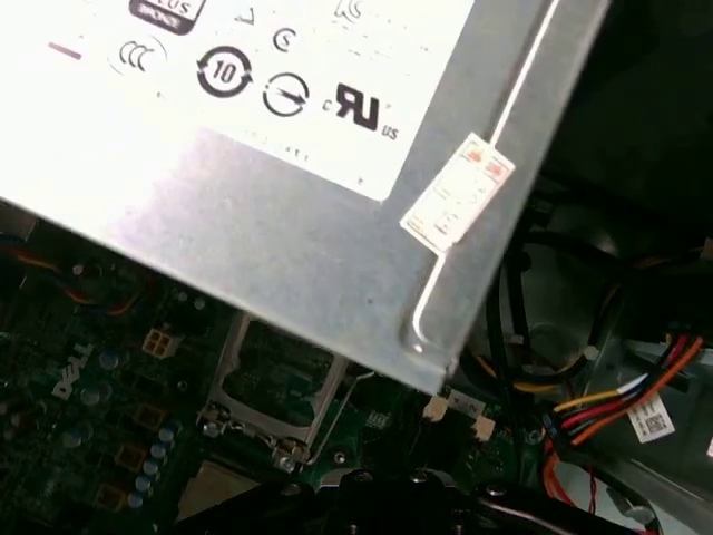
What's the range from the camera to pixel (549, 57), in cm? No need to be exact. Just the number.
6

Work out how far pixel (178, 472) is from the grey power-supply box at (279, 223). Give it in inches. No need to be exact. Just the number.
7

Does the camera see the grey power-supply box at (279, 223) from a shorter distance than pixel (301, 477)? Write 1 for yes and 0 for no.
1

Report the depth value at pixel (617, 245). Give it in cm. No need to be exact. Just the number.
21

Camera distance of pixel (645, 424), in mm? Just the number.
161

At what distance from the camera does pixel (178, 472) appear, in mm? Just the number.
189

